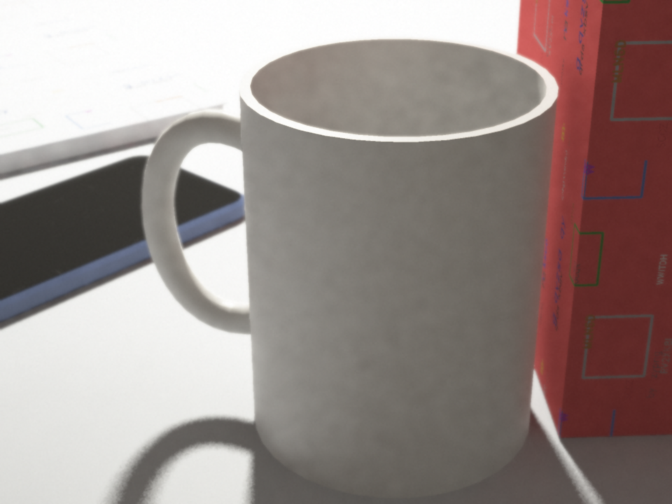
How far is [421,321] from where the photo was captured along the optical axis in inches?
11.69

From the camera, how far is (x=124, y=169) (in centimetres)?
51.0

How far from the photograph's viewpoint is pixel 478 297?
0.299 m

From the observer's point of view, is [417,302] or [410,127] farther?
[410,127]

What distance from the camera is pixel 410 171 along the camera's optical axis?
0.909 ft

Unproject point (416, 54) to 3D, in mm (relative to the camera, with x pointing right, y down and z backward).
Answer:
(24, -60, -348)

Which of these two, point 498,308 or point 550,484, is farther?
point 550,484

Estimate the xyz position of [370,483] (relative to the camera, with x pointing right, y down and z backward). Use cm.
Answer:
(1.0, 6.5, -32.2)

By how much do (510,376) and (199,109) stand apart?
295mm

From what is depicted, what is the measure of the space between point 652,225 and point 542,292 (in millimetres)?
57

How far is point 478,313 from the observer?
0.989 feet

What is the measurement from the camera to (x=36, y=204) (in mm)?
478

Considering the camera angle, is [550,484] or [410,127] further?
[410,127]

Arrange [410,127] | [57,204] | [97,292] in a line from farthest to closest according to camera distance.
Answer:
[57,204] → [97,292] → [410,127]

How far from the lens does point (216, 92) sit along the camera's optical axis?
2.048 ft

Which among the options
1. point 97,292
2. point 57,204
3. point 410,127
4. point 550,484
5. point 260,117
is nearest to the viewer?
point 260,117

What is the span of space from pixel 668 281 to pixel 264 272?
0.372 ft

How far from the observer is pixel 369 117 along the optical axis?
35.8 centimetres

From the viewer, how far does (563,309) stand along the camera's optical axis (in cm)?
33.5

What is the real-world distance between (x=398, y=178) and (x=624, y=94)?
66mm

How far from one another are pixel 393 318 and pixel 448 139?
0.165 feet

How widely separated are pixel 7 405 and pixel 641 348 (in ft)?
0.644

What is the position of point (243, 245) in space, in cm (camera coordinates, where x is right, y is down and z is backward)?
(-3.7, -0.3, -46.2)
